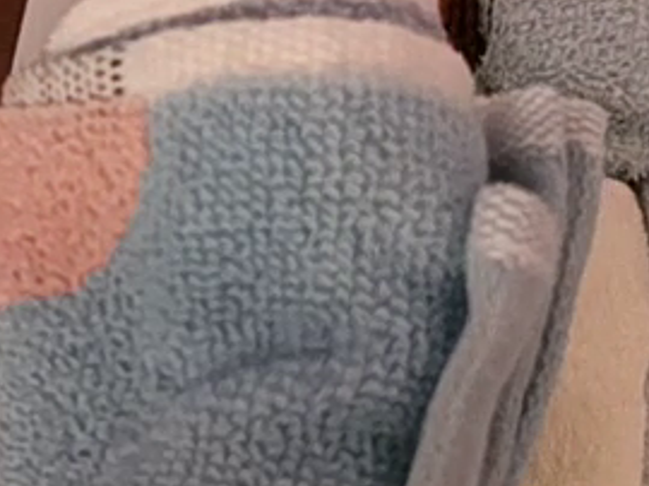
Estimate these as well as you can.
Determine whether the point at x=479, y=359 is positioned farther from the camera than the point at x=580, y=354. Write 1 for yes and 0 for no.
0
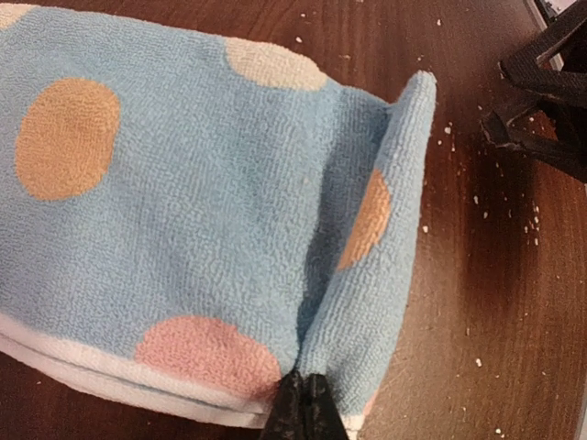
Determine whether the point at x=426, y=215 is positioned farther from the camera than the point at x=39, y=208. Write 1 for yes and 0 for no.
1
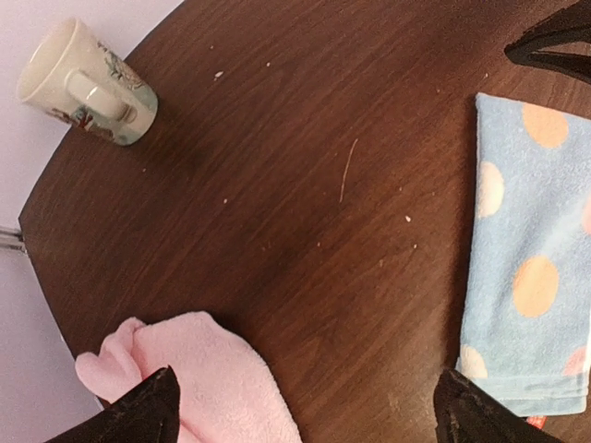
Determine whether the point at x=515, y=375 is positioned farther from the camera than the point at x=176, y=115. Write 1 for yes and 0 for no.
0
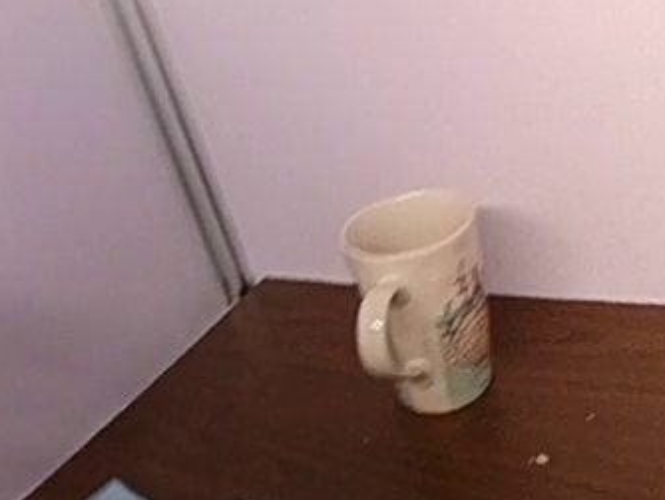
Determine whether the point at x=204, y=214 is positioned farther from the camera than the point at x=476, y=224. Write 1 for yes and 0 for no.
1
